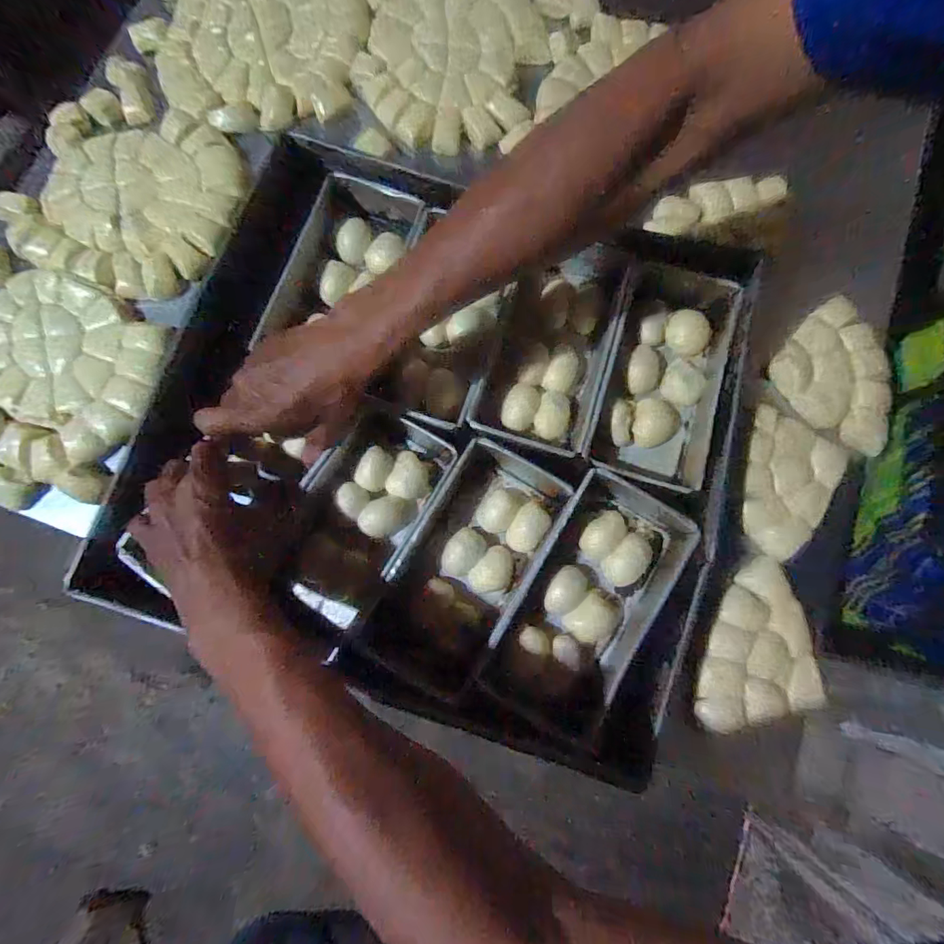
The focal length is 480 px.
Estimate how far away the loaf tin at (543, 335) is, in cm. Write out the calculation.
Opposite edges: (601, 245), (540, 450)
Physical size ≈ 19.8 cm
Size in the image = √((601 - 540)² + (450 - 245)²) = 214 px
Depth = focal length × physical size / size in the image = 480 × 19.8 / 214 = 44.4 cm
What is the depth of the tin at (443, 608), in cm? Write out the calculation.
Opposite edges: (524, 459), (396, 677)
Physical size ≈ 22.2 cm
Size in the image = √((524 - 396)² + (677 - 459)²) = 253 px
Depth = focal length × physical size / size in the image = 480 × 22.2 / 253 = 42.1 cm
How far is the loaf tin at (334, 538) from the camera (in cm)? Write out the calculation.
Opposite edges: (409, 420), (301, 621)
Physical size ≈ 19.8 cm
Size in the image = √((409 - 301)² + (621 - 420)²) = 228 px
Depth = focal length × physical size / size in the image = 480 × 19.8 / 228 = 41.7 cm
